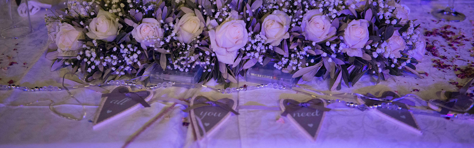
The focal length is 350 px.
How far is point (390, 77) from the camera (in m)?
0.603
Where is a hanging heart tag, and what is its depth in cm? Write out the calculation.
Location: (394, 113)
Endpoints: (357, 96), (421, 130)
Span in the image = √((421 - 357)² + (130 - 96)²) = 72 px
True span ≈ 10.4 cm
Depth = focal length · true span / span in the image = 350 · 10.4 / 72 = 50.6 cm
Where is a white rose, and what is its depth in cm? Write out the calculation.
Location: (228, 39)
Endpoints: (218, 59), (239, 20)
Span in the image = √((239 - 218)² + (59 - 20)²) = 44 px
True span ≈ 6.6 cm
Depth = focal length · true span / span in the image = 350 · 6.6 / 44 = 52.5 cm
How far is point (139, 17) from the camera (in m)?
0.539
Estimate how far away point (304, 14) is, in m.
0.534
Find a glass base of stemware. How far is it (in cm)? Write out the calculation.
Location: (448, 15)
Endpoints: (431, 12), (465, 18)
Span in the image = √((465 - 431)² + (18 - 12)²) = 35 px
True span ≈ 8.6 cm
Depth = focal length · true span / span in the image = 350 · 8.6 / 35 = 86.0 cm
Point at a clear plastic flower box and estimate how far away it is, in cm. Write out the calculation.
Location: (175, 76)
Endpoints: (149, 75), (200, 76)
Span in the image = √((200 - 149)² + (76 - 75)²) = 51 px
True span ≈ 8.5 cm
Depth = focal length · true span / span in the image = 350 · 8.5 / 51 = 58.3 cm
